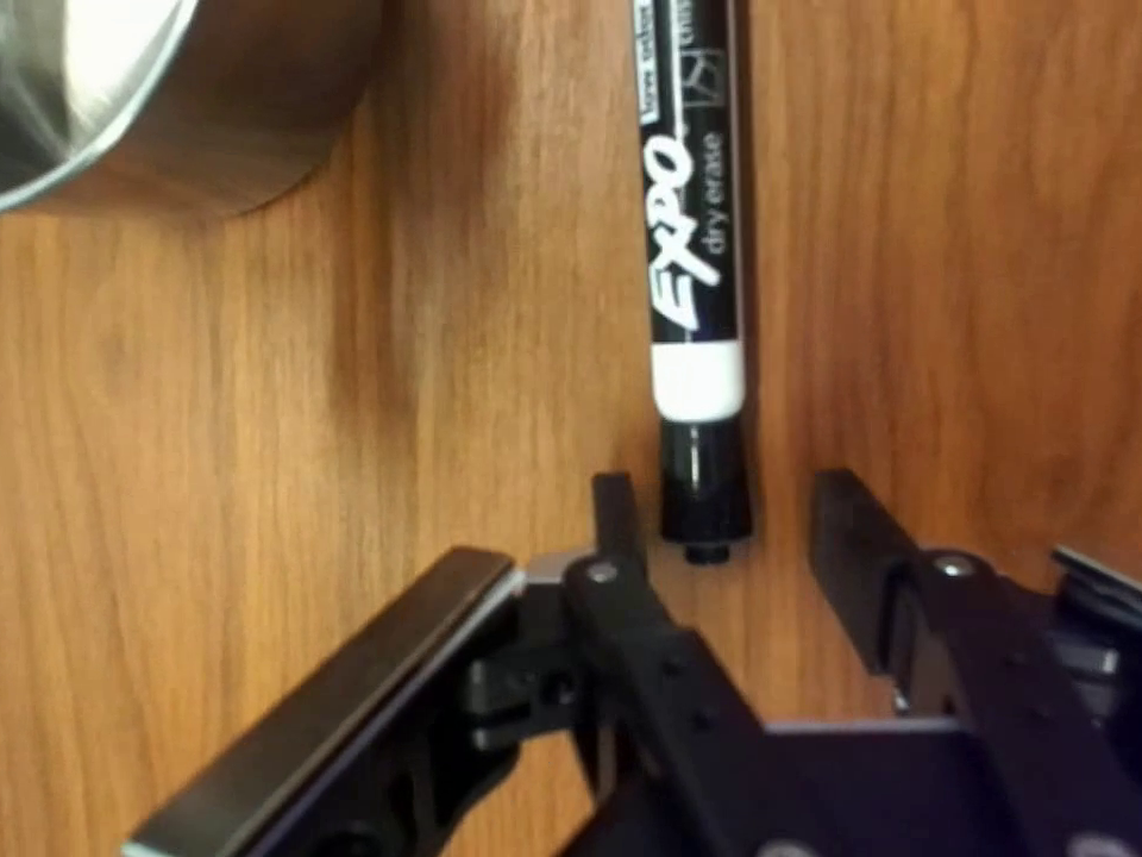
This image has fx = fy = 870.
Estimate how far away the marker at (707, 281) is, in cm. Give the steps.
True size ≈ 1.7 cm
Endpoints: (647, 283), (741, 280)
Size in pixels = √((741 − 647)² + (283 − 280)²) = 94 px
Distance from the camera = focal length × true size / size in pixels = 870 × 1.7 / 94 = 15.7 cm
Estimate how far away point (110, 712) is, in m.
0.207
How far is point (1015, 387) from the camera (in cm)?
16.4
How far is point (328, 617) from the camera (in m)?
0.194
